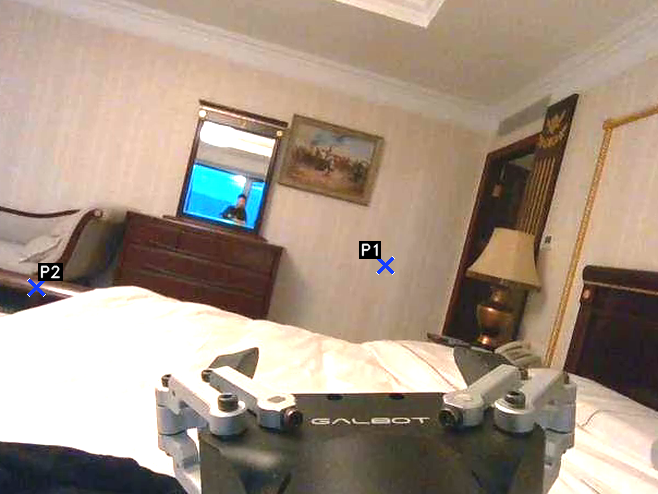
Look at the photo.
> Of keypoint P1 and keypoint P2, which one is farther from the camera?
Ranking keypoint P2 and keypoint P1 by depth, the farther comes out as keypoint P1.
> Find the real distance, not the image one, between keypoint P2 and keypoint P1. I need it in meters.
In the real scene, keypoint P2 and keypoint P1 are separated by 2.68 meters, point to point.
